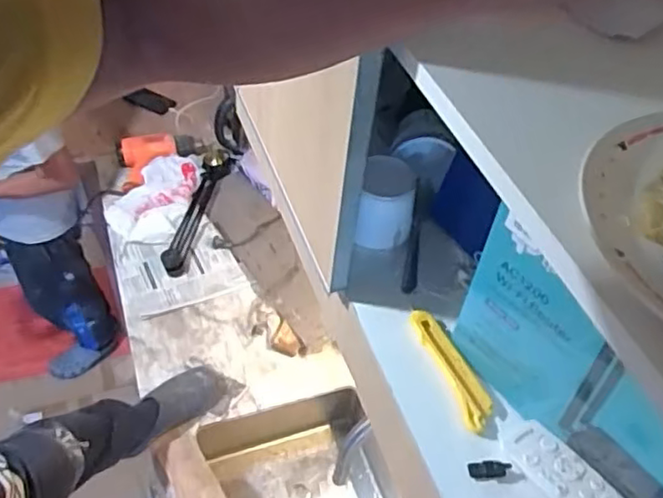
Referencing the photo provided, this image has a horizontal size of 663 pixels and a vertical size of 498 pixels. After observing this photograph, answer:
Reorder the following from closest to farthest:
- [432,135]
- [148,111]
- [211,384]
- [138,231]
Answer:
[432,135]
[211,384]
[138,231]
[148,111]

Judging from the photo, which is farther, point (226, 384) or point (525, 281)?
point (226, 384)

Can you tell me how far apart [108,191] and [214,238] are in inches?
13.11

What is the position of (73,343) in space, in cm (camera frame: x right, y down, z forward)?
(-97.4, 35.8, 239.1)

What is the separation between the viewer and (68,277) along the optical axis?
1.960 meters

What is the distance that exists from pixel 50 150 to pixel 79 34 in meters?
1.380

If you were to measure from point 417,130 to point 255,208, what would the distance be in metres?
0.981

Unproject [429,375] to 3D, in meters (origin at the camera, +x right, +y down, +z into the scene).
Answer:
(0.101, 0.131, 0.653)

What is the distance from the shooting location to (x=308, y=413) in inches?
62.63

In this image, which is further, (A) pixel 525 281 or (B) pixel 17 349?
(B) pixel 17 349

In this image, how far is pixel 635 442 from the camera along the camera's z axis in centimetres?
61.5

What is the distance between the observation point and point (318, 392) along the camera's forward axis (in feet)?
4.715

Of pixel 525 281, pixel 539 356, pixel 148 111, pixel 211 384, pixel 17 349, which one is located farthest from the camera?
pixel 17 349

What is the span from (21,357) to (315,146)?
1586mm

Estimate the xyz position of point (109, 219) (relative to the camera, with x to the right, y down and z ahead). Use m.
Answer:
(-0.584, -0.076, 1.672)

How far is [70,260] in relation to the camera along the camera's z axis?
6.399 feet

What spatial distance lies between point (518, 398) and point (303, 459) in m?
1.075

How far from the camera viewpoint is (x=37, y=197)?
163.0 centimetres

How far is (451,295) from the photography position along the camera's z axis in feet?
2.336

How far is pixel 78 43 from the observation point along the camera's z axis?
23.2 cm

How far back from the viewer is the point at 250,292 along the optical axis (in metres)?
1.582

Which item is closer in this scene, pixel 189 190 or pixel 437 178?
pixel 437 178

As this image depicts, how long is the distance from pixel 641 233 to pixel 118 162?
1.715 metres
